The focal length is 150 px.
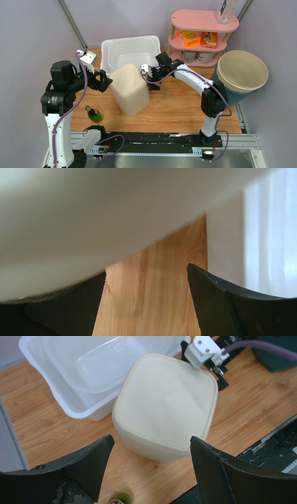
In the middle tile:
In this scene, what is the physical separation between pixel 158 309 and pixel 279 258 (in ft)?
0.838

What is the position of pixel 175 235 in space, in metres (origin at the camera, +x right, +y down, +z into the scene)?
(0.053, -0.029, 0.280)

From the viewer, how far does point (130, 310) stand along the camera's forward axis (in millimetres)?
282

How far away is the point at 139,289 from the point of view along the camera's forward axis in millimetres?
281

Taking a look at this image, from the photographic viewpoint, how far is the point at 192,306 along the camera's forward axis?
0.318 ft

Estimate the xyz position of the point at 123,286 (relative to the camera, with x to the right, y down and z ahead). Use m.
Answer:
(-0.043, 0.066, 0.279)

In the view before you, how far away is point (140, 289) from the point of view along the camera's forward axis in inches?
11.06

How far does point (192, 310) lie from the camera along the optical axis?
0.096 m

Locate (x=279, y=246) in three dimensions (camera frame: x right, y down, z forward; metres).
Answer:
(0.256, -0.009, 0.288)

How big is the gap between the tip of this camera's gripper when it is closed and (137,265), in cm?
13.0

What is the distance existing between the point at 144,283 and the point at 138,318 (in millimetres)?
70

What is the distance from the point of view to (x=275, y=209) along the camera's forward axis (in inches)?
11.17

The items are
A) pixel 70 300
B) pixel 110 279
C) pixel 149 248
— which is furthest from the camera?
pixel 149 248

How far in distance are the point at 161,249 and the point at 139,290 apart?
0.283 ft

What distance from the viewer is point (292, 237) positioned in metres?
0.288

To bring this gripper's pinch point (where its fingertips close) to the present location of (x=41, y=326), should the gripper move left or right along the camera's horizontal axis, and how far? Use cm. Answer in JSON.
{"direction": "left", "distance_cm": 3.0}

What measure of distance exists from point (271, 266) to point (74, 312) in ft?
1.161

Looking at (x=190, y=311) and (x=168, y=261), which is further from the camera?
(x=168, y=261)

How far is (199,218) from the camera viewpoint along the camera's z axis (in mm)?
281

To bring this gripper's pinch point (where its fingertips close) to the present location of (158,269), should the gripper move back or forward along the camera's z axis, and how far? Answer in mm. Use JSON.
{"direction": "forward", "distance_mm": 132}

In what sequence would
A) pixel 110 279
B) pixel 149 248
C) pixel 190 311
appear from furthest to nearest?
pixel 149 248, pixel 110 279, pixel 190 311

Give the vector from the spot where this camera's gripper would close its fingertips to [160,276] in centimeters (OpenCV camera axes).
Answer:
(3.1, 3.0, 13.3)

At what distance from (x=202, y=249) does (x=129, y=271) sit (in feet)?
0.466

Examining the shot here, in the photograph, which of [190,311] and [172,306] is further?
[172,306]

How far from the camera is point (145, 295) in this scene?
0.926ft

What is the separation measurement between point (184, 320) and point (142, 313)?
0.083 meters
